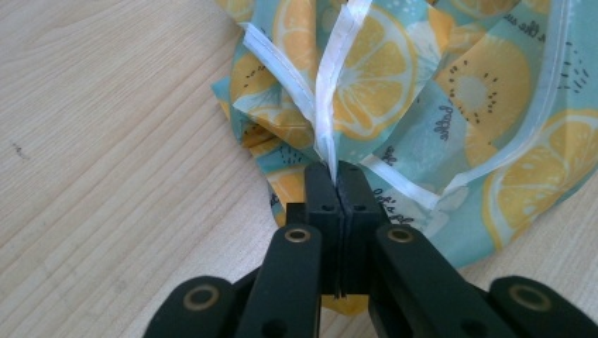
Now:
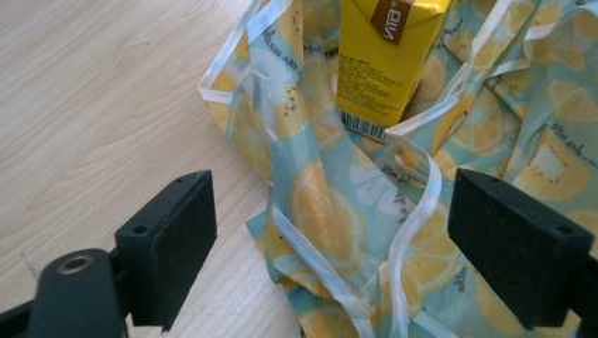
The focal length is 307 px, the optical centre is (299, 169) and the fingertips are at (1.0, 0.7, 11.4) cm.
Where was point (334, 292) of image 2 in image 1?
[307, 112]
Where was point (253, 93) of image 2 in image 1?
out of view
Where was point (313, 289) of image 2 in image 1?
[276, 122]
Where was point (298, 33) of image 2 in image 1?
out of view
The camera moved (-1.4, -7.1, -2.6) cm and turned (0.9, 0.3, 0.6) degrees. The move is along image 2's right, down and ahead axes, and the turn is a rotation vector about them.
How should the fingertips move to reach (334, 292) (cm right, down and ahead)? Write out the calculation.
In image 1: (307, 112)
Lens distortion: small
Corrected for the turn = (307, 112) rotated by (-0.9, -0.3, -0.6) degrees = (305, 117)
Parallax in y = 117 − 292 = -175 px
Pixels from centre = 117 − 169 = -52 px
Depth = (focal length × move down − pixels from centre × move ahead) / parallax = (307 × (-7.1) − (-52) × (-2.6)) / (-175) = (-2179.7 − 135.2) / (-175) = -2314.9 / (-175) = 13.2 cm
Right of the camera = (x − centre x) × depth / focal length = (334 − 299) × 13.2 / 307 = 1.5 cm
Down from the camera = (y − centre y) × depth / focal length = (292 − 169) × 13.2 / 307 = 5.3 cm
Offset = (right, down, depth) − fingertips = (1.5, 5.3, 13.2) − (1.0, 0.7, 11.4) = (0.5, 4.6, 1.8) cm
Is that point where the fingertips would close? no
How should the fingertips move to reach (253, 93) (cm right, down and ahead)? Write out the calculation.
In image 1: out of view, so can't triangulate
Depth ≈ 14.5 cm
Right of the camera = (x − centre x) × depth / focal length = (253 − 299) × 14.5 / 307 = -2.2 cm
Down from the camera = (y − centre y) × depth / focal length = (93 − 169) × 14.5 / 307 = -3.6 cm
Offset = (right, down, depth) − fingertips = (-2.2, -3.6, 14.5) − (1.0, 0.7, 11.4) = (-3.2, -4.3, 3.1) cm
Is that point where the fingertips would close? no
